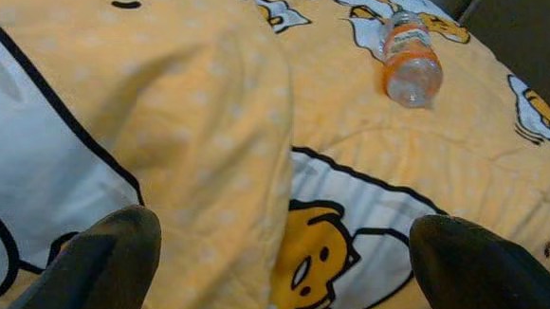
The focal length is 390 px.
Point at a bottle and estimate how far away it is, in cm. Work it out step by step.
Pixel: (412, 80)
Opposite edges: (384, 60), (437, 57)
Apparent size = √((437 - 384)² + (60 - 57)²) = 53 px
Real size ≈ 5.4 cm
Distance = focal length · real size / apparent size = 390 · 5.4 / 53 = 39.7 cm
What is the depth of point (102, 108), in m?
0.237
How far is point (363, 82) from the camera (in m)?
0.399
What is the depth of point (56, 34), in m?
0.238
